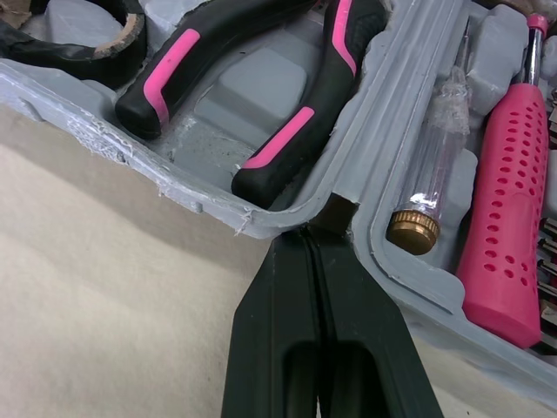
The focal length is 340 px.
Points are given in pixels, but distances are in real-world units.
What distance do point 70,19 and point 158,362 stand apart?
10.4cm

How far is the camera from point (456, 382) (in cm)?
9.7

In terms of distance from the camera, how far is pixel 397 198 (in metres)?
0.093

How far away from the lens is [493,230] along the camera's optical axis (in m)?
0.101

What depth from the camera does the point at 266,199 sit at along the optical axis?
8.8 centimetres

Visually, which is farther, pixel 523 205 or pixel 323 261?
pixel 523 205

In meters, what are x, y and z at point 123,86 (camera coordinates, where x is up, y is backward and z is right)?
(0.038, -0.103, -0.048)

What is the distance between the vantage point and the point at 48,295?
0.085 metres

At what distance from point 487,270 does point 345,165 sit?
49mm

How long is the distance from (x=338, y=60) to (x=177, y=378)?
0.104 m

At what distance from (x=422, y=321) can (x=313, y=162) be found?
1.97 inches

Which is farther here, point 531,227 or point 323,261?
point 531,227

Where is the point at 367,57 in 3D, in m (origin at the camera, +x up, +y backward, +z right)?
(0.053, -0.116, 0.030)

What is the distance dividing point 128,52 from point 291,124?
53 mm

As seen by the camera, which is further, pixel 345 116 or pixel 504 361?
pixel 345 116

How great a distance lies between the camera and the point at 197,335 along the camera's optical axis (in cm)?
8.9

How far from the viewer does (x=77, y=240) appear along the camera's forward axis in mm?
92

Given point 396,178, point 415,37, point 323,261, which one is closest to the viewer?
point 323,261

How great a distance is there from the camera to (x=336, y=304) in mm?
63

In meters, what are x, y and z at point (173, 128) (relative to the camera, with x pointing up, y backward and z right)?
(0.024, -0.099, -0.031)

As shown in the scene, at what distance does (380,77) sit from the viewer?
0.111 metres

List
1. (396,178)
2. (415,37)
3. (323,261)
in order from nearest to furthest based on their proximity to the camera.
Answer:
(323,261)
(396,178)
(415,37)

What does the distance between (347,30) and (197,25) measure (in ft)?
0.164
